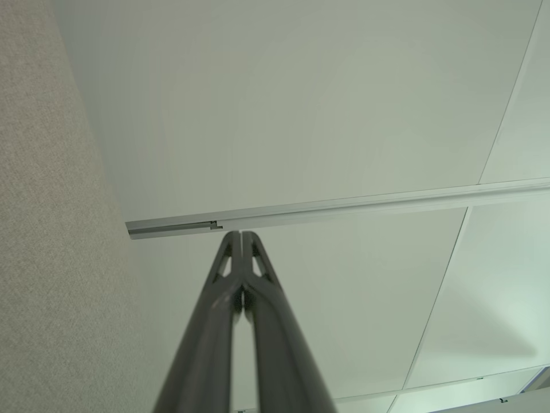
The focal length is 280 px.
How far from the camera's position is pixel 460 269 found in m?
1.040

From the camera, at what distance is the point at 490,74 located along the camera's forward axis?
70.4 cm

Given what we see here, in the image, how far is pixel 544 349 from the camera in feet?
4.747

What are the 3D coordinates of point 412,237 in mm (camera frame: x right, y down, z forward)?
(435, 98, 927)

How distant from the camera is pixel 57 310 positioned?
22.0cm

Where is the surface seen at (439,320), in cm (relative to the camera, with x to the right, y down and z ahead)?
(66.8, 46.7, 117.7)

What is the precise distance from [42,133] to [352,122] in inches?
25.00

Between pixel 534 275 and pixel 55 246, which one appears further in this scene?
pixel 534 275

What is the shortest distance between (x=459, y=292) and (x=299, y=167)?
839 millimetres

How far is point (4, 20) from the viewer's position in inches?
8.07

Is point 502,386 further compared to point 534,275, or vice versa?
point 502,386

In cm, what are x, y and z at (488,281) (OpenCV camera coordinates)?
(80.1, 28.4, 110.0)

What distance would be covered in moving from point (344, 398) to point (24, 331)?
1.569 metres

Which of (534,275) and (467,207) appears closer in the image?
(467,207)

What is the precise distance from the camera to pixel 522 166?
2.812 feet

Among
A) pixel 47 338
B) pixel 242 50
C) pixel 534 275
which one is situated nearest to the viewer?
pixel 47 338

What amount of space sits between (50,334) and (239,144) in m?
0.558

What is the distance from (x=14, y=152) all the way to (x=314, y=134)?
0.610m

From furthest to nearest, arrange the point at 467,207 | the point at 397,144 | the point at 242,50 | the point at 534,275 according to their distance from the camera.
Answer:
1. the point at 534,275
2. the point at 467,207
3. the point at 397,144
4. the point at 242,50

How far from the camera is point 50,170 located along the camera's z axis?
242 mm

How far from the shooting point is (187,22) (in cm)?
55.1

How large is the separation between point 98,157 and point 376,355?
1.321 m

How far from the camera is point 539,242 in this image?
1038 millimetres
